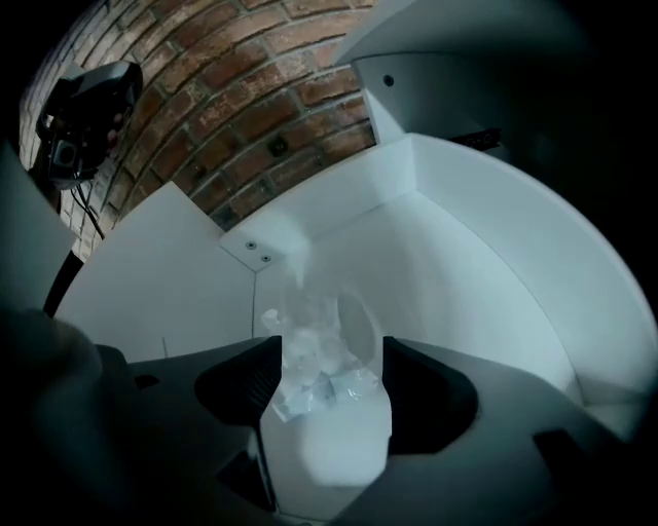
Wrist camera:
| depth at the spot at (x=386, y=255) (centimetres) | 17 |
| camera-to-spot at (x=424, y=233) distance (centimetres) | 16 |
| est. distance the spot at (x=227, y=318) to the spot at (x=424, y=233) (centimetres) | 25 |
| sensor-to-spot at (x=227, y=318) distance (centimetres) | 16 |
| the spot at (x=379, y=266) camera distance (centimetres) | 16 |
| the spot at (x=280, y=261) or the spot at (x=351, y=296) farther away | spot at (x=280, y=261) |
